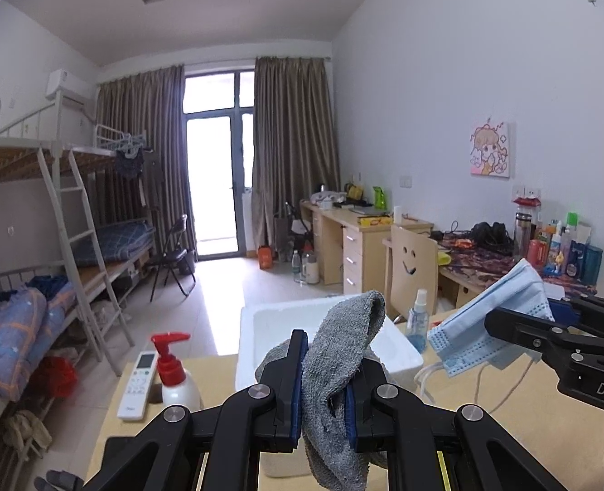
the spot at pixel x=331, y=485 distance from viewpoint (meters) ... 0.07
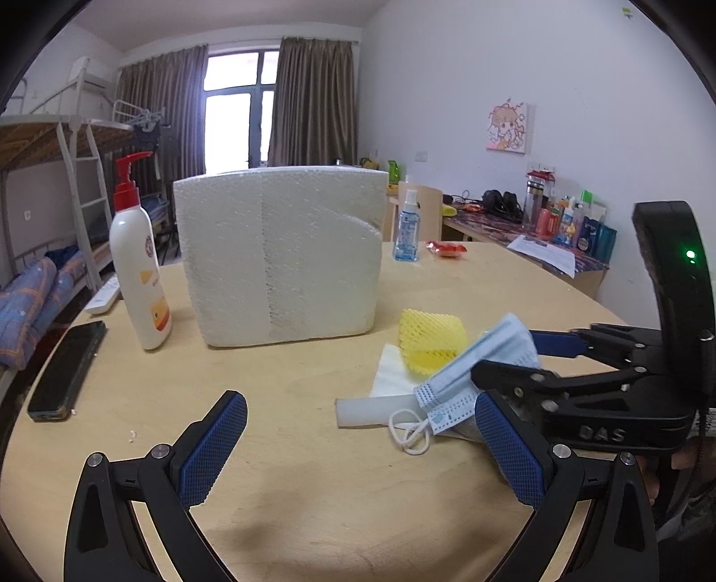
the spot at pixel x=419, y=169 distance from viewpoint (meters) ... 2.00
